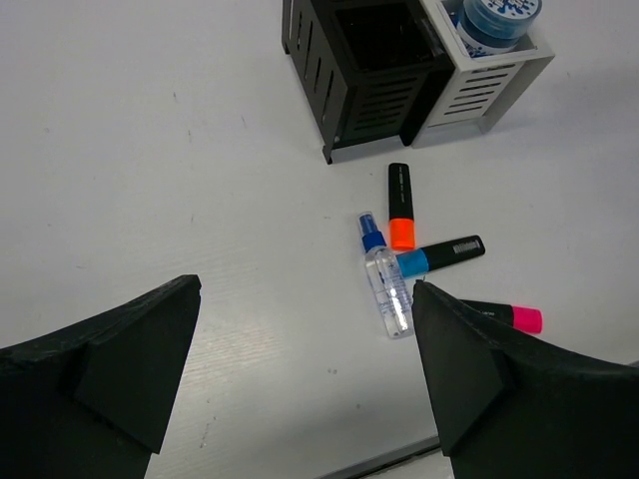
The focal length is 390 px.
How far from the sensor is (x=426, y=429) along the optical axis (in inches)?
14.53

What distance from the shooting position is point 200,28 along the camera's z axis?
501 mm

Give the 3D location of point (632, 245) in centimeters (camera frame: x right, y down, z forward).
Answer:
(37.3, 0.3, 46.3)

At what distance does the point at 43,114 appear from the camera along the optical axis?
1.428 ft

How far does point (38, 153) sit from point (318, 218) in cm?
31.0

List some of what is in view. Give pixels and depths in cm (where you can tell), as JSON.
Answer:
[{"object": "blue roll", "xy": [499, 15], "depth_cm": 33.3}, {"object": "black container", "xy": [369, 70]}, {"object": "white container", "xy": [494, 85], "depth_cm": 41.0}, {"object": "clear bottle", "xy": [385, 279]}, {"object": "orange highlighter", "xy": [400, 205], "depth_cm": 42.8}]

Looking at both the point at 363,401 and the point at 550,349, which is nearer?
the point at 550,349

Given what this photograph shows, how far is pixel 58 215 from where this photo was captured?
39.8cm

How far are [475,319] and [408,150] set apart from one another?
0.399 m

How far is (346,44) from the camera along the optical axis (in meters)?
0.346

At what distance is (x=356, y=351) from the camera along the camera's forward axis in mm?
386

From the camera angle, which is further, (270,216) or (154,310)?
(270,216)

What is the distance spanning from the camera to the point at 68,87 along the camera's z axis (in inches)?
17.72

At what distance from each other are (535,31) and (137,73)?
17.33 inches

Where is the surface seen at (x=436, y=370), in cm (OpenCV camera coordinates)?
(3.5, 3.8, 11.6)

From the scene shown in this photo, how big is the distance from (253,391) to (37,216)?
28.2 cm

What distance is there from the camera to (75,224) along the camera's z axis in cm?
39.7
